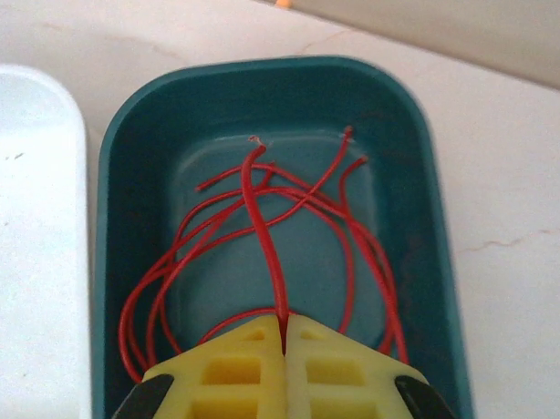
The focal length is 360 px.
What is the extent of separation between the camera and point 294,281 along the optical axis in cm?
22.5

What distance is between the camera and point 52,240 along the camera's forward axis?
9.20 inches

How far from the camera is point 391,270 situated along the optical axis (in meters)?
0.217

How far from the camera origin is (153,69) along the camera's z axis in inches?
10.11

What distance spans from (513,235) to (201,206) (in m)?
0.202

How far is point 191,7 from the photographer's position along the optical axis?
0.869 ft

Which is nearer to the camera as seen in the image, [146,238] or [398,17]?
[146,238]

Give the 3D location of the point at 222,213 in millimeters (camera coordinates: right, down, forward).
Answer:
(-37, 3, 229)

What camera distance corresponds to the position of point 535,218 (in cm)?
22.9

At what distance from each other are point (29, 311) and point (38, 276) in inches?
0.89

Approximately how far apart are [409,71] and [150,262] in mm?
215

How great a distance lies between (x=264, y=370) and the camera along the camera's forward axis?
0.216ft

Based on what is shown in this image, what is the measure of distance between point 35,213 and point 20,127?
0.189 ft

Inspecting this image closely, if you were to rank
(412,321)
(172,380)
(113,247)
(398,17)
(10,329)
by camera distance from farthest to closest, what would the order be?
(398,17) → (10,329) → (412,321) → (113,247) → (172,380)

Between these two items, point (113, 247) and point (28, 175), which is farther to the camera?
point (28, 175)

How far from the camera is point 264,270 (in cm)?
22.6

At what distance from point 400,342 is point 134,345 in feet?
0.480

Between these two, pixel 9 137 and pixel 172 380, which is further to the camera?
pixel 9 137

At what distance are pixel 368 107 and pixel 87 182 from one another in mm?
154

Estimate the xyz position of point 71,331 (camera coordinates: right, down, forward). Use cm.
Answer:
(-13.1, 7.7, 22.3)

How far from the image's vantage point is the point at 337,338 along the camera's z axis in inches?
3.08

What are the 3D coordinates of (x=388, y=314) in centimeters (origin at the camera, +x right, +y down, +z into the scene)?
(6.5, 6.3, 21.5)

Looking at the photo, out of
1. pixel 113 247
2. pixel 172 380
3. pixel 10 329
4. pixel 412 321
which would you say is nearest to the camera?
pixel 172 380
